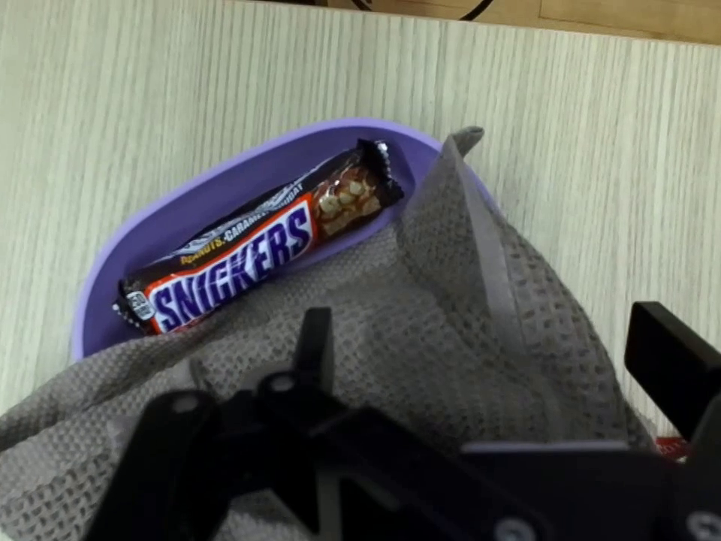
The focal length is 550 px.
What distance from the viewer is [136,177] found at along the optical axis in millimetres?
255

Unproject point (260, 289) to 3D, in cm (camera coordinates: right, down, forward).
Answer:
(-4.3, 0.8, 23.7)

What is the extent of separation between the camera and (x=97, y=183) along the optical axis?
0.256 m

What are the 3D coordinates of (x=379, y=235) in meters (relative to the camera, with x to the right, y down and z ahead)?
(0.008, -0.015, 0.239)

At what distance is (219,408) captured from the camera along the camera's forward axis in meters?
0.110

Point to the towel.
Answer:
(402, 331)

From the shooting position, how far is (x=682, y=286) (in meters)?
0.246

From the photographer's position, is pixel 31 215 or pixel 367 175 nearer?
pixel 367 175

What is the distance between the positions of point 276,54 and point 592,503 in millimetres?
231

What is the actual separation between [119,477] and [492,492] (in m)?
0.058

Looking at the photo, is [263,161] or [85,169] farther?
[85,169]

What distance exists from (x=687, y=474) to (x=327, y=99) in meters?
0.215

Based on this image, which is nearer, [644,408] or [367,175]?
[367,175]

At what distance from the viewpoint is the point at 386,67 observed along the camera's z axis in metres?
0.252

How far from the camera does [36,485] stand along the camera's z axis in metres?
0.197

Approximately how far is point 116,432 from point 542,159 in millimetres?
208

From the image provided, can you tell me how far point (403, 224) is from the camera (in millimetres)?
232

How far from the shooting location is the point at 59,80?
0.257 m
